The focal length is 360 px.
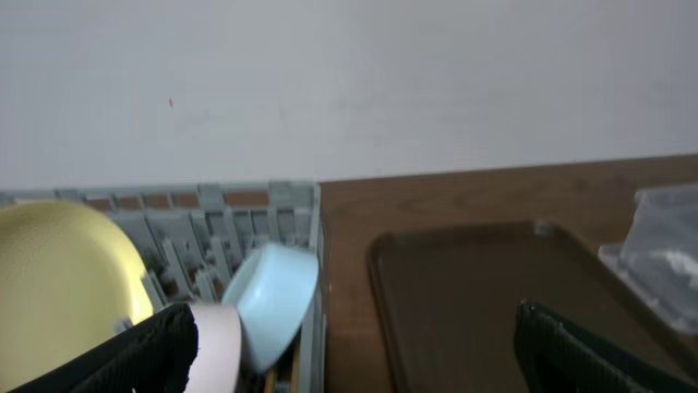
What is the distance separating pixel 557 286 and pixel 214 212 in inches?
18.14

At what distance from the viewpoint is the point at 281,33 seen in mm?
538

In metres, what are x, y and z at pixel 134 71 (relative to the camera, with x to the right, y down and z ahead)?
(-0.335, -0.194, 0.543)

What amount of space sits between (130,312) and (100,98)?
38.6 cm

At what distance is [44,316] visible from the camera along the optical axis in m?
0.30

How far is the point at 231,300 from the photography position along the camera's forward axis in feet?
1.05

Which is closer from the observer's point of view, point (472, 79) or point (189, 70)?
point (189, 70)

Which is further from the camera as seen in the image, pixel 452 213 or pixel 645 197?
pixel 452 213

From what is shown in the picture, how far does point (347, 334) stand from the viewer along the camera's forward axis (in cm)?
39.1

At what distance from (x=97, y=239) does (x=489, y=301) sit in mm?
429

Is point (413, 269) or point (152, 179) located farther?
point (152, 179)

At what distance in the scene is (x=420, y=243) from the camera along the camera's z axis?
0.51m

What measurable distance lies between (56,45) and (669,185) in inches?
40.79

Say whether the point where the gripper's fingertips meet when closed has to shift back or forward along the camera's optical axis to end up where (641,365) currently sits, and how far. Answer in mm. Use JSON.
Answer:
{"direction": "back", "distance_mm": 36}

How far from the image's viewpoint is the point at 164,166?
62.8 centimetres

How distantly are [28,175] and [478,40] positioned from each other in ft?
2.61

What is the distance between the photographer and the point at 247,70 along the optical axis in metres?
0.56

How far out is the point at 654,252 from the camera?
443mm

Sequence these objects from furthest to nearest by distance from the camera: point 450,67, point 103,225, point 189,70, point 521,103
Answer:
point 521,103 > point 450,67 > point 189,70 > point 103,225

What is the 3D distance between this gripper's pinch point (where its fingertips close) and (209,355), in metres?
0.20

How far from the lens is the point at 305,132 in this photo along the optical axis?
0.62m

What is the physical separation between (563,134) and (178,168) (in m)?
0.73

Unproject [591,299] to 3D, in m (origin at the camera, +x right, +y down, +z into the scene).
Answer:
(0.289, 0.123, 0.422)

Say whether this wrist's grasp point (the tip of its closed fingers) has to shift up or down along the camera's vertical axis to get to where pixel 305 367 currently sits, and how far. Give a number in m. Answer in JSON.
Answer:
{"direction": "down", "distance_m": 0.088}

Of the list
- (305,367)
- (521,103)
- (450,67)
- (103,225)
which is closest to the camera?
(305,367)

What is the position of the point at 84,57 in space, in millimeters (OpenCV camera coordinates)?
(-400, -210, 526)

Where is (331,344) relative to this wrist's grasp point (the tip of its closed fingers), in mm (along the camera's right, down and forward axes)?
(-21, 125, 286)
